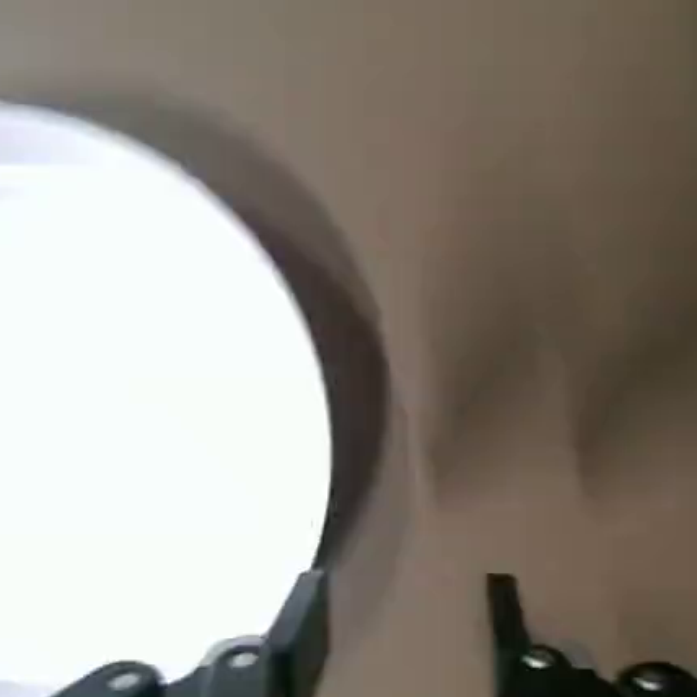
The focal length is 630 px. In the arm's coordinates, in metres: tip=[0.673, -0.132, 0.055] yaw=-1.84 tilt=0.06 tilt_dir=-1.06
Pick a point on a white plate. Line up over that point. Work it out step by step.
White plate: at (124, 414)
Where the gripper would land: (411, 539)
Offset right in the picture ≈ -0.088 m
Offset up in the picture ≈ 0.042 m
Picture right, in the arm's axes = (cos(yaw), sin(yaw)) = (cos(-1.84), sin(-1.84)) = (-0.266, -0.964)
Picture up, in the arm's axes = (-sin(yaw), cos(yaw)) = (0.964, -0.266)
Move = offset right × picture right + offset up × picture up = -0.088 × (-0.266, -0.964) + 0.042 × (0.964, -0.266) = (0.064, 0.074) m
New position = tip + move = (0.673, -0.132) + (0.064, 0.074) = (0.737, -0.058) m
Length of the move = √(0.064² + 0.074²) = 0.098 m
Lined up before moving (within 0.02 m)? 0.098 ≥ 0.02, so no
